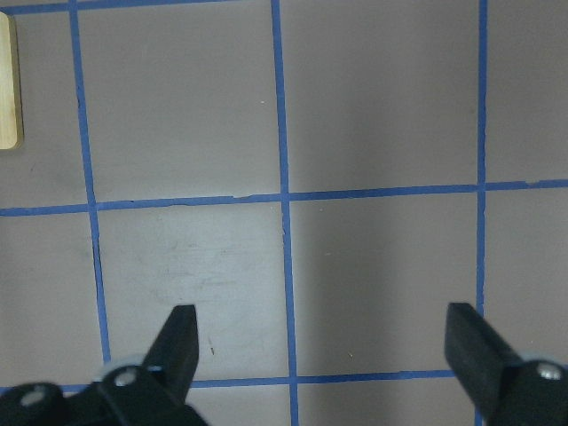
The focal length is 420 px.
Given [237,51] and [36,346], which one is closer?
[237,51]

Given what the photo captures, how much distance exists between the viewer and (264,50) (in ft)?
1.60

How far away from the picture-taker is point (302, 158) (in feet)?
1.65

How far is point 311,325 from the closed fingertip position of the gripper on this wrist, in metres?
0.38

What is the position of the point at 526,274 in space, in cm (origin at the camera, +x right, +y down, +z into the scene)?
(29.2, 7.8, 51.4)

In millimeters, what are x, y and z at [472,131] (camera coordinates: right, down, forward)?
(217, -95, 496)

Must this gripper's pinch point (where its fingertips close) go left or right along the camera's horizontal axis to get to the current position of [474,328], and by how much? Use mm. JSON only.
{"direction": "right", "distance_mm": 43}

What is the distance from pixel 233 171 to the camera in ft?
1.65

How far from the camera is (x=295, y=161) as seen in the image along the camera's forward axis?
1.647 feet

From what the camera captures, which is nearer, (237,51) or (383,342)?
(237,51)

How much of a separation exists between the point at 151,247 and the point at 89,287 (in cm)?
9.6

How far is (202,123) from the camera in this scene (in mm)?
498

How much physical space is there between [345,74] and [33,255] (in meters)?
0.44

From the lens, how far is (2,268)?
0.52 metres

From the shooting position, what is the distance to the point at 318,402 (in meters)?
0.54

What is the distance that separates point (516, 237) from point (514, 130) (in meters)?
0.13

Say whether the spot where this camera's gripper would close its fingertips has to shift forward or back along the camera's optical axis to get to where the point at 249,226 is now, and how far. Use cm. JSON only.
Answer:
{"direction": "forward", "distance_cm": 35.2}

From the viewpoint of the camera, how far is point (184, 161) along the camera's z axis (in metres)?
0.50

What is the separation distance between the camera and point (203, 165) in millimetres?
504

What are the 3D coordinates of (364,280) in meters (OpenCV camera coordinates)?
(0.091, 0.086, 0.518)

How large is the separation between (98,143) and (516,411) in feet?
1.70

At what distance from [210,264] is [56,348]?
9.07 inches

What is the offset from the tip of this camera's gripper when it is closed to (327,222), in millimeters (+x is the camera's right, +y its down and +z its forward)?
(32, -25, 351)

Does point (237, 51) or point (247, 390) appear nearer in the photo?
point (237, 51)

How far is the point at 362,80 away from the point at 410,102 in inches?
2.47
